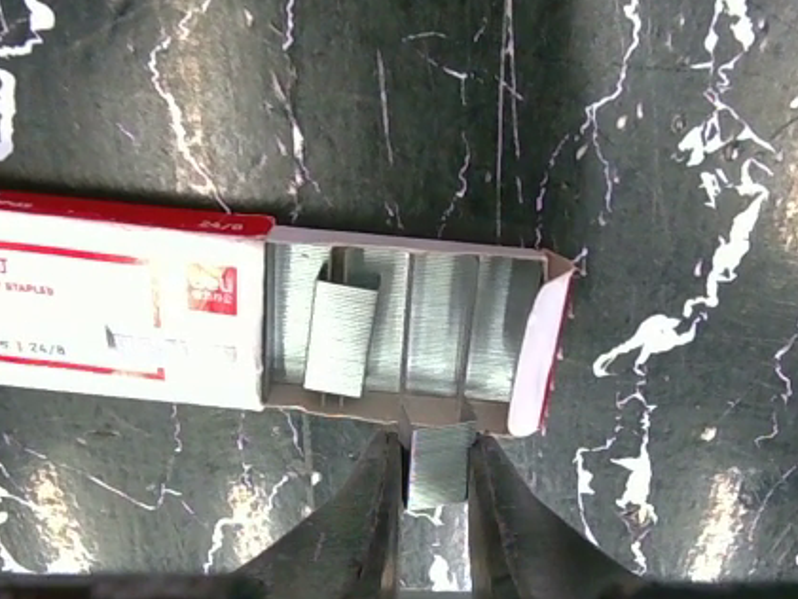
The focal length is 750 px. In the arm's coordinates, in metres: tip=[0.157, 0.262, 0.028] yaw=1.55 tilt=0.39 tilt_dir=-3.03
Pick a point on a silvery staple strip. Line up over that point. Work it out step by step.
Silvery staple strip: at (296, 266)
Spot straight below the gripper: (440, 457)
Gap right in the image: about -0.028 m
Gap up in the image: about 0.035 m
Image right, in the arm's axes = (cos(yaw), sin(yaw)) = (cos(1.55), sin(1.55)) = (0.021, 1.000)
Image up, in the arm's axes = (-sin(yaw), cos(yaw)) = (-1.000, 0.021)
Move = gap right * image right + gap up * image up = -0.028 * (0.021, 1.000) + 0.035 * (-1.000, 0.021) = (-0.036, -0.027) m
Target = tip + move = (0.157, 0.262) + (-0.036, -0.027) = (0.121, 0.235) m
Length of the move = sqrt((-0.036)^2 + (-0.027)^2) = 0.045 m
Already lined up (within 0.02 m)? 0.045 >= 0.02, so no
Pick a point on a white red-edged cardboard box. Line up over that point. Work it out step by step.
White red-edged cardboard box: at (55, 294)
Spot straight below the gripper: (440, 457)
Gap right in the image: about -0.075 m
Gap up in the image: about 0.031 m
Image right, in the arm's axes = (cos(yaw), sin(yaw)) = (cos(1.55), sin(1.55)) = (0.021, 1.000)
Image up, in the arm's axes = (-sin(yaw), cos(yaw)) = (-1.000, 0.021)
Move = gap right * image right + gap up * image up = -0.075 * (0.021, 1.000) + 0.031 * (-1.000, 0.021) = (-0.033, -0.074) m
Target = tip + move = (0.157, 0.262) + (-0.033, -0.074) = (0.124, 0.188) m
Length of the move = sqrt((-0.033)^2 + (-0.074)^2) = 0.081 m
Already lined up (within 0.02 m)? 0.081 >= 0.02, so no
